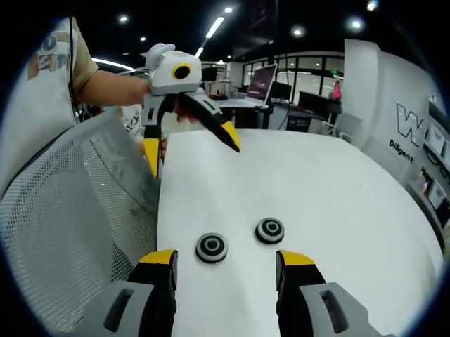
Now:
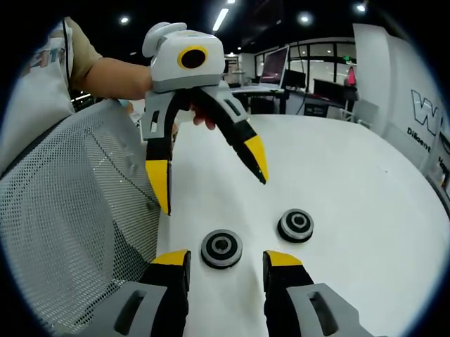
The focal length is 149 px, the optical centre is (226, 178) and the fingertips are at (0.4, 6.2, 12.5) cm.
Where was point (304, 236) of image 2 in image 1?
[277, 239]
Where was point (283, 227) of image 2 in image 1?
[259, 232]
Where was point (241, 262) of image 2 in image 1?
[227, 258]
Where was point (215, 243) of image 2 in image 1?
[207, 243]
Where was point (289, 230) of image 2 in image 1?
[264, 234]
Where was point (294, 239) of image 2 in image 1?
[268, 240]
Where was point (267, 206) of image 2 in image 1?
[247, 213]
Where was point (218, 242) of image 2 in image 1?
[209, 242]
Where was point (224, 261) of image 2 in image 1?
[214, 257]
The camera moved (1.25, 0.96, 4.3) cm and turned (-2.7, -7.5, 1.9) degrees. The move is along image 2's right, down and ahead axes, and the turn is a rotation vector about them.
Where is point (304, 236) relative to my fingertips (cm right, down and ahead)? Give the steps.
Match in image 1: (277, 239)
Lens distortion: too large to triangulate
Estimated depth ≈ 14.0 cm
Right of the camera ≈ 8.7 cm
Down from the camera ≈ 6.5 cm
Offset = (right, down, depth) - fingertips = (8.7, 6.5, 14.0) - (0.4, 6.2, 12.5) = (8.3, 0.3, 1.5) cm
Is that point where the fingertips would close? no
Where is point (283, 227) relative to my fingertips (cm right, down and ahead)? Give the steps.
Match in image 1: (259, 232)
Lens distortion: small
With the camera's turn undone = (259, 232) rotated by (2.7, 7.5, -1.9) degrees = (281, 225)
Disparity in x = 281 - 283 = -2 px, too small to triangulate
Estimated depth ≈ 15.2 cm
Right of the camera ≈ 6.4 cm
Down from the camera ≈ 5.6 cm
Offset = (right, down, depth) - fingertips = (6.4, 5.6, 15.2) - (0.4, 6.2, 12.5) = (6.0, -0.6, 2.7) cm
Is that point where the fingertips would close? no
